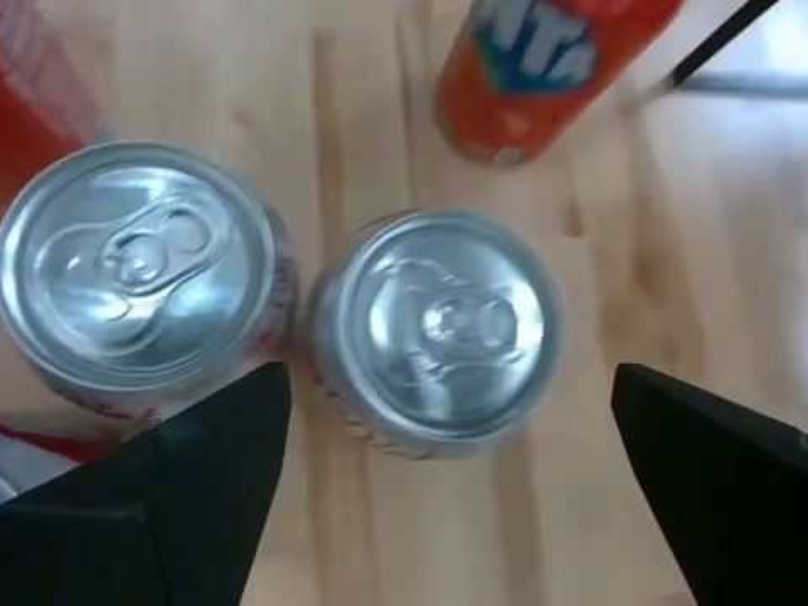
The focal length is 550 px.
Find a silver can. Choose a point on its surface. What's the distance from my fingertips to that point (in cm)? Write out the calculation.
Where the fingertips would meet: at (468, 391), depth ≈ 10.9 cm
Silver can: at (145, 270), depth ≈ 11.4 cm
Ahead = object depth - fingertip depth = 11.4 - 10.9 = 0.5 cm
Right of the fingertips ≈ -6.7 cm
Down from the fingertips ≈ -2.4 cm
Straight-line distance = √(ahead² + right² + down²) = √(0.5² + (-6.7)² + (-2.4)²) = 7.1 cm
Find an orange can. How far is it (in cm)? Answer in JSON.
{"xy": [542, 51], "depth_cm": 18.8}
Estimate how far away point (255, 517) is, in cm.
8.8
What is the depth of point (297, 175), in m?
0.251
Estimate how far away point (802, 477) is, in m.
0.063
